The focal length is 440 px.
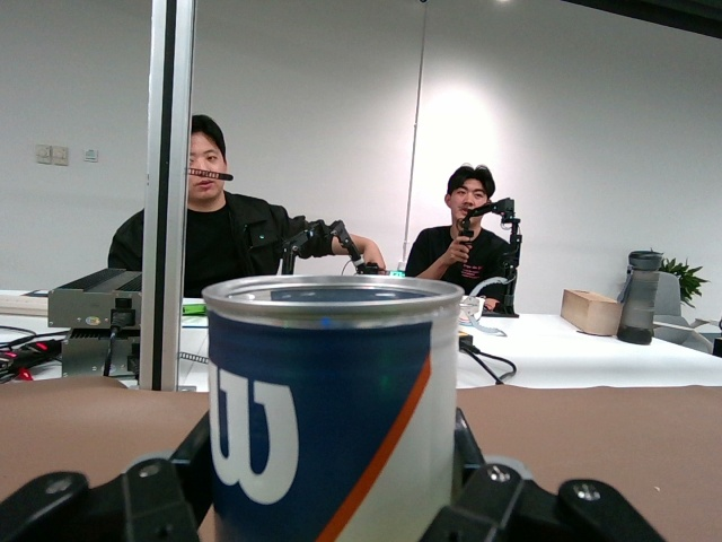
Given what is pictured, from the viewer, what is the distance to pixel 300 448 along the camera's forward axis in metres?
0.099

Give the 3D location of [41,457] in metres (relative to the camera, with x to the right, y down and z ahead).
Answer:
(-0.280, 0.158, 0.375)

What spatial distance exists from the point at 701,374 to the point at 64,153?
3.645 metres

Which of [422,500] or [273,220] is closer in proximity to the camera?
[422,500]

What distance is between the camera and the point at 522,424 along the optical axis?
54.8cm

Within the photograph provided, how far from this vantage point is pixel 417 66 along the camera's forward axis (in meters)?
3.402

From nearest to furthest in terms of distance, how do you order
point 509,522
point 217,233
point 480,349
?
1. point 509,522
2. point 480,349
3. point 217,233

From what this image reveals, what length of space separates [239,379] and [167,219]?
440mm

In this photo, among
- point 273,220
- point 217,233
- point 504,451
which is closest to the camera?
point 504,451

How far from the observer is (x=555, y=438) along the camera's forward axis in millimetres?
513

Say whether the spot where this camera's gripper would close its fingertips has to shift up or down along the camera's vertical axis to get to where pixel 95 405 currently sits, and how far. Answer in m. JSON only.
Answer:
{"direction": "down", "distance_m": 0.077}

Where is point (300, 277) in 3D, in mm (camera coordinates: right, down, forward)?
(-23, 1, 155)

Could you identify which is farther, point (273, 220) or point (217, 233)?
point (273, 220)

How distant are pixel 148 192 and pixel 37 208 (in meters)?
3.273

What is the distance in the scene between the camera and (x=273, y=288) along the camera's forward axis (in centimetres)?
14.1

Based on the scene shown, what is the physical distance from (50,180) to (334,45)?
7.370 feet

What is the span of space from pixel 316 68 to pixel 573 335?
113.55 inches

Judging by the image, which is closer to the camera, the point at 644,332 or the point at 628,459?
the point at 628,459

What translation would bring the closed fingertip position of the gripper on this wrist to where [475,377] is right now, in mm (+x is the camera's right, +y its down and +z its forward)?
(196, 108, 565)

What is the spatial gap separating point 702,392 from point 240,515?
2.925 ft

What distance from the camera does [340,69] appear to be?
130.06 inches

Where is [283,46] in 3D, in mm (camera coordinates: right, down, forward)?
(-597, -1689, 3211)

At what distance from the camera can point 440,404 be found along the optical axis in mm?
111

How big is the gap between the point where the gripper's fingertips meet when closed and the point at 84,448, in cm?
34.7

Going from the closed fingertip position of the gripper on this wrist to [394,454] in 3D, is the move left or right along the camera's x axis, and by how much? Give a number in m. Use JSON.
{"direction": "right", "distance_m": 0.017}

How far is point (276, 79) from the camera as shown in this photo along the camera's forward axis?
3.227 metres

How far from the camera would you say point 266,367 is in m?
0.098
